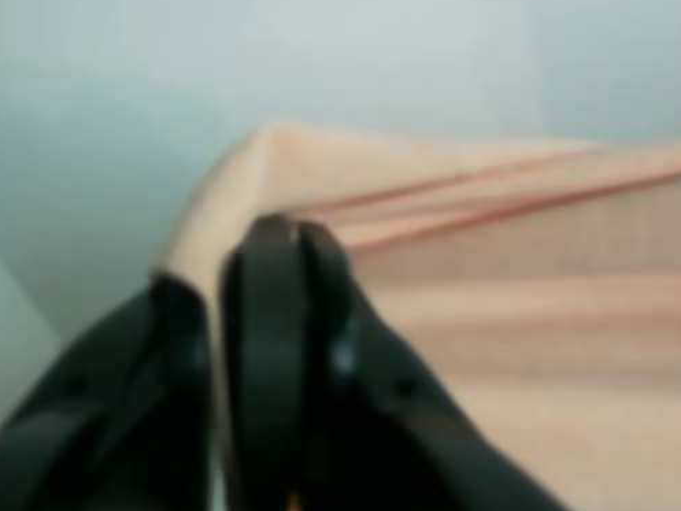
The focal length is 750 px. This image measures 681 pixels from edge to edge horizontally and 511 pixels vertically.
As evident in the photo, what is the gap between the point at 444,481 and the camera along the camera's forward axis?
7.2cm

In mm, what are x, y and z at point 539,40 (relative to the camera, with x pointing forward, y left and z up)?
(372, -91, 100)

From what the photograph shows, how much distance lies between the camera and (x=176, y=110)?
0.437 m

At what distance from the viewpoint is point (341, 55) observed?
396 mm

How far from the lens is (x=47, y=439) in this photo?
0.071 meters

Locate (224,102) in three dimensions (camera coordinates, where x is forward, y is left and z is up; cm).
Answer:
(42.7, 6.8, 8.6)

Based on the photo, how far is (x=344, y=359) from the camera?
0.092m

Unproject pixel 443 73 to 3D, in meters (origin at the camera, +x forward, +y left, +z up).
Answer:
(0.392, -0.049, 0.090)

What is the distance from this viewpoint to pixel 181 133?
1.460ft

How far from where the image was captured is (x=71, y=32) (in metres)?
0.416

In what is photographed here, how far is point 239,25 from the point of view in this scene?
1.305 ft

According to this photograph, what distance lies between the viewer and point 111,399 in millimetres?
81
